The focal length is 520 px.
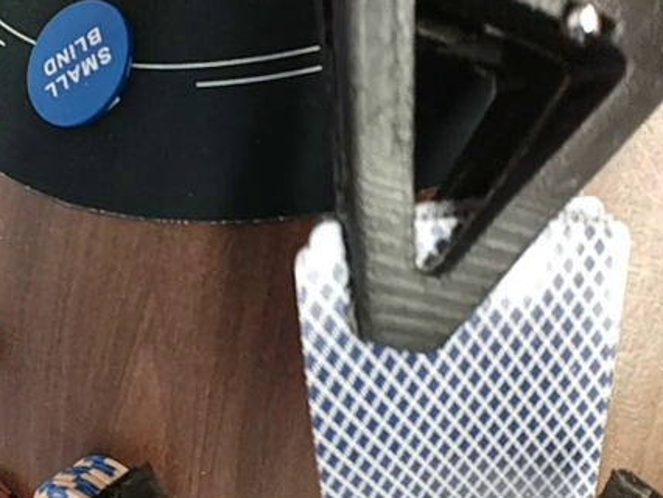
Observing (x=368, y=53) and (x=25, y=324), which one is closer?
(x=368, y=53)

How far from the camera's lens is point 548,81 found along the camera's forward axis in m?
0.094

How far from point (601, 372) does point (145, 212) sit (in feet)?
0.479

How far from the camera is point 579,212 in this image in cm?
9.7

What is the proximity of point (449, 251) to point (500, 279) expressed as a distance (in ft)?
0.034

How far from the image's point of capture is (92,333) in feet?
0.595

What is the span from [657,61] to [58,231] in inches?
7.63

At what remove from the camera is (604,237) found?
0.311 feet

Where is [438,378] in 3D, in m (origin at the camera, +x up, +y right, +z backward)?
(-0.025, 0.020, -0.097)

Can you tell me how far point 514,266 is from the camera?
0.086m

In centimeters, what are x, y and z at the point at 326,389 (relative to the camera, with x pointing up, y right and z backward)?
(-2.6, -0.1, -9.6)

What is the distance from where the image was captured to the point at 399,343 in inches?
3.57

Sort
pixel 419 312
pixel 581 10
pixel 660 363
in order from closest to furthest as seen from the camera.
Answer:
pixel 581 10 < pixel 419 312 < pixel 660 363

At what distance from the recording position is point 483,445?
0.100 meters

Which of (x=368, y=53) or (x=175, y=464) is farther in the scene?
(x=175, y=464)

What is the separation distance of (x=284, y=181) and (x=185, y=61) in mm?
55

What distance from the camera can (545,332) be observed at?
96 millimetres

